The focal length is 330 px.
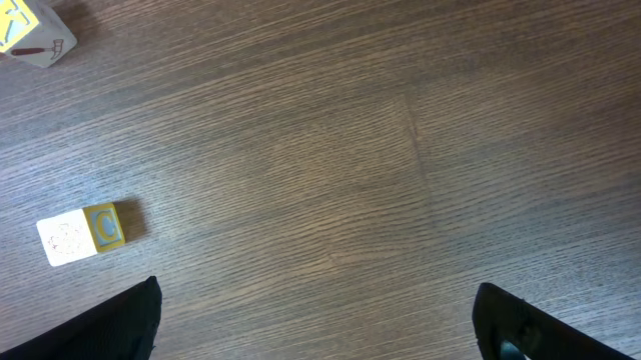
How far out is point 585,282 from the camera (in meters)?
0.22

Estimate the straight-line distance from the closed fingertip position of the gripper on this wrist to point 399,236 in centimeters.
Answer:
13.9

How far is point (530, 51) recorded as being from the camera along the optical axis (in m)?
0.22

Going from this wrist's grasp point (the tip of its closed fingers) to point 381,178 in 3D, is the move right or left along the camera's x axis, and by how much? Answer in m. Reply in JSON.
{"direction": "right", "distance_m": 0.043}

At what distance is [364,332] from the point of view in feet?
0.74

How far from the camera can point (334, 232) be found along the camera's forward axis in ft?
0.73

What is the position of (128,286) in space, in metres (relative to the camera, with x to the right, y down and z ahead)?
(-0.132, 0.075, 0.225)

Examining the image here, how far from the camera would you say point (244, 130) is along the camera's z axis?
221mm

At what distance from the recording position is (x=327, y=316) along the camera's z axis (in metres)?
0.23

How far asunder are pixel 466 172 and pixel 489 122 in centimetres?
3.7

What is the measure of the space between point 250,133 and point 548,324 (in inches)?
7.48

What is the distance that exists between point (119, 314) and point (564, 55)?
0.920 feet

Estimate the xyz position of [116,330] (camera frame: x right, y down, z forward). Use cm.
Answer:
(-4.7, 3.5, 7.5)

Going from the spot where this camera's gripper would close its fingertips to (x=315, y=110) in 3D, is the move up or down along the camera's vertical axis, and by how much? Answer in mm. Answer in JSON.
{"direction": "up", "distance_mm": 81}

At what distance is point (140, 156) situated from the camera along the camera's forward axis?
0.22 meters

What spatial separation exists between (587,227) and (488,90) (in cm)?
11.7

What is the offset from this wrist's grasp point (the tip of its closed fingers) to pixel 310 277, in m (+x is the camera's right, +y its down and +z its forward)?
(-0.004, 0.033, 0.129)

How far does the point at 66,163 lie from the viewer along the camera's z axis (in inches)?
8.78

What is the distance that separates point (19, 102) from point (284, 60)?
18.5cm

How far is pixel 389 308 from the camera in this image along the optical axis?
224 mm

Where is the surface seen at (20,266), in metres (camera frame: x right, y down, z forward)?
(-0.208, 0.061, 0.226)

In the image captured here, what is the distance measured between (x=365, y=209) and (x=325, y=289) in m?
0.06
